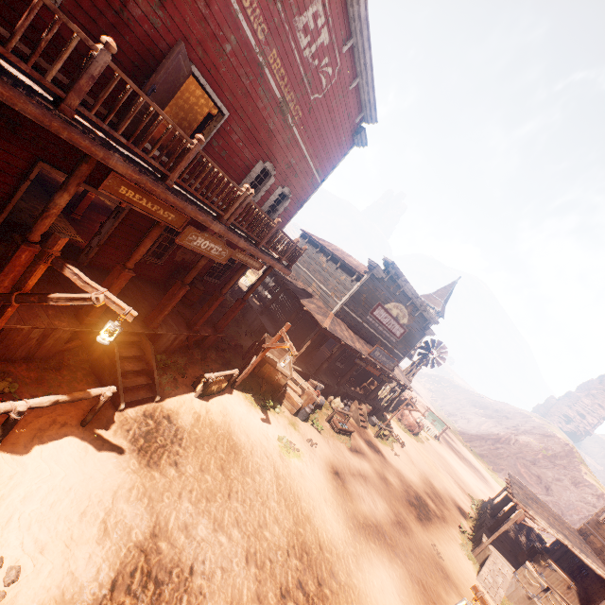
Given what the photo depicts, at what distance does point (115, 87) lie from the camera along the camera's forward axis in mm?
6812

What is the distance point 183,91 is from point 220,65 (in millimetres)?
4131

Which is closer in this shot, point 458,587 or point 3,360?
point 3,360

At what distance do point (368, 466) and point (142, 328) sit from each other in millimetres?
12675

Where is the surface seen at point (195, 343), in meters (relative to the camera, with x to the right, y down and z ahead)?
(-4.26, 1.63, 12.02)

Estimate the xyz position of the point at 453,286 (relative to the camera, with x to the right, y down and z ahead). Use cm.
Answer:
(2363, -244, 4741)

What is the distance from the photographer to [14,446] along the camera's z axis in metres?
5.09

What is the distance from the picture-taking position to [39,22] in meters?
5.38

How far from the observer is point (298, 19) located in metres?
8.75

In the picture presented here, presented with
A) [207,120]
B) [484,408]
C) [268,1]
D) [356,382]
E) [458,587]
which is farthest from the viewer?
[484,408]

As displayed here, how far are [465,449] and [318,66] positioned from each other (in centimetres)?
5804

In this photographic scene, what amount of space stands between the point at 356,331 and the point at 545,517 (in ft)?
46.6

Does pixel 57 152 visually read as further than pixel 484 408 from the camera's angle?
No

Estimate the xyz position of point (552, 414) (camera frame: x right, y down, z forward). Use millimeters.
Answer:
(63852, 28607, 77250)

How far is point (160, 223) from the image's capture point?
20.3 feet

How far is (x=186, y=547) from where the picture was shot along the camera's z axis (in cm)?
579

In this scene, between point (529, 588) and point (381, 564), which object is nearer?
point (381, 564)

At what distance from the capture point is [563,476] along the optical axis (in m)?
48.0

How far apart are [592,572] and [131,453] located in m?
23.1

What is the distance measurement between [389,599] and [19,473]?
32.3 feet

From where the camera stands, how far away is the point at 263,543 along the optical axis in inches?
280

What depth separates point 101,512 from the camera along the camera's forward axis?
17.2 ft

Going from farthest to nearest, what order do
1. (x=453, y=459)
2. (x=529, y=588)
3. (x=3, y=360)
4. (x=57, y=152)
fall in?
(x=453, y=459)
(x=529, y=588)
(x=57, y=152)
(x=3, y=360)
